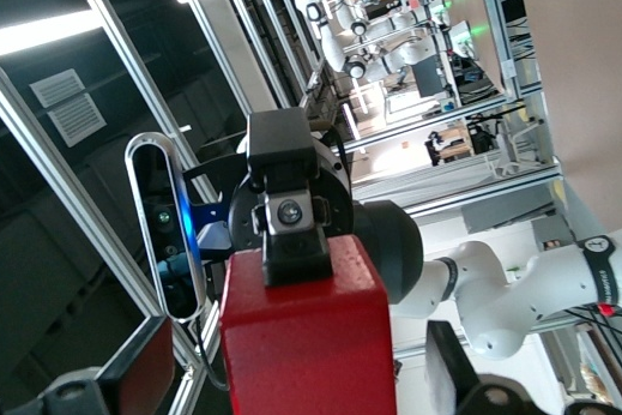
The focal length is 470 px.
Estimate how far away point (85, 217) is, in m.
1.085
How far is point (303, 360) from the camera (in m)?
0.166
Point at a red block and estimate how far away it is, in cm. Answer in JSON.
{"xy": [307, 347], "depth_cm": 16.5}
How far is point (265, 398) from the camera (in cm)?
16.6
